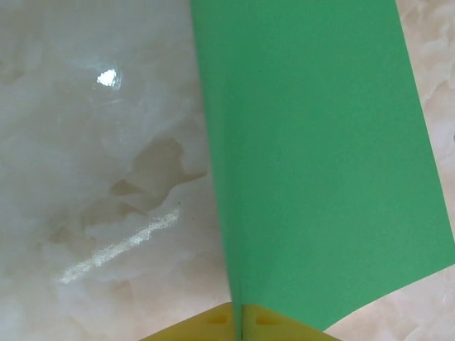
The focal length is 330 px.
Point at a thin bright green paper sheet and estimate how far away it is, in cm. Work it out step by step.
Location: (333, 214)
Opposite edges: (213, 171), (428, 139)
Size in pixels = sqrt((428 - 213)**2 + (171 - 139)**2) = 217 px
Real size ~ 11.3 cm
Depth = focal length * real size / size in pixels = 330 * 11.3 / 217 = 17.2 cm
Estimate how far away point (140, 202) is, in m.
0.157
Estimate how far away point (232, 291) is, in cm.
16.4
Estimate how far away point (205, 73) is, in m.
0.156
